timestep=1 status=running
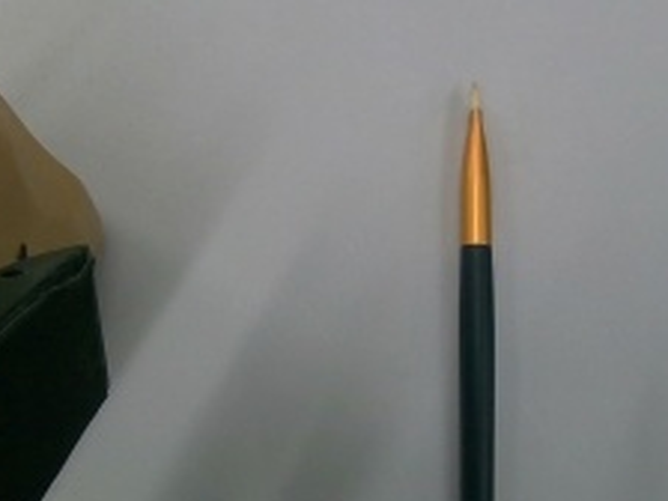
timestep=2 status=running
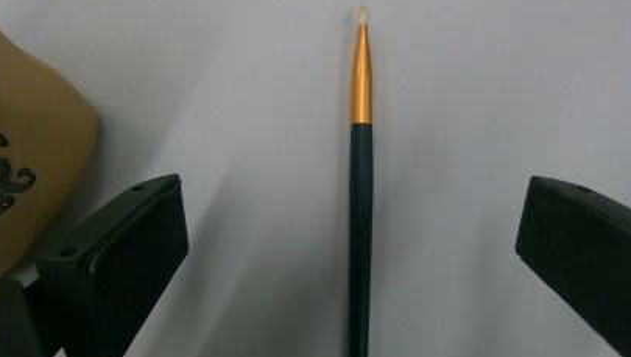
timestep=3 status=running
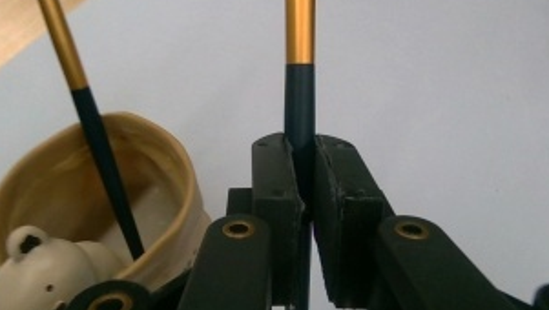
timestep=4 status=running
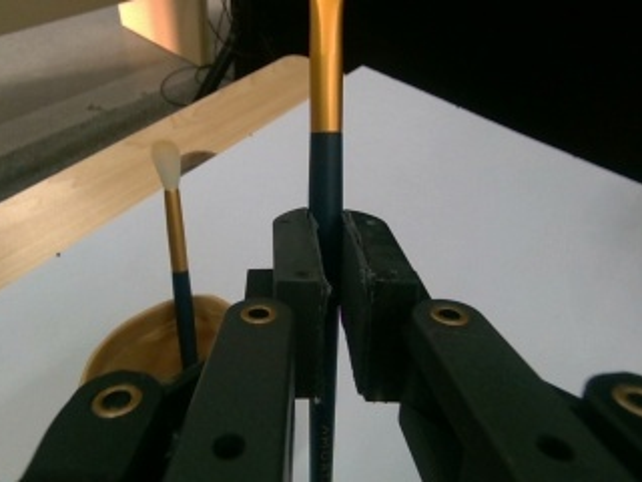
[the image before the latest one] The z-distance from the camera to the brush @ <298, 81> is 4 inches.
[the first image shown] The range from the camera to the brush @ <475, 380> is 6 inches.
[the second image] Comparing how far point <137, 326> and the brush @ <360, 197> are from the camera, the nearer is point <137, 326>.
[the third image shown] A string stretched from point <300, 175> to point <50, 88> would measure 9 inches.
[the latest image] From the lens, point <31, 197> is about 14 inches away.
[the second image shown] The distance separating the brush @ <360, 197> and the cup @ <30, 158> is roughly 4 inches.
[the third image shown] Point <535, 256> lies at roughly 9 inches from the camera.
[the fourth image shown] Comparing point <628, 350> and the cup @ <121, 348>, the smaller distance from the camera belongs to the cup @ <121, 348>.
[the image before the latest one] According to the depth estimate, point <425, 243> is 3 inches from the camera.
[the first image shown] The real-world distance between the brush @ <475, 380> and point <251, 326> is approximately 2 inches.
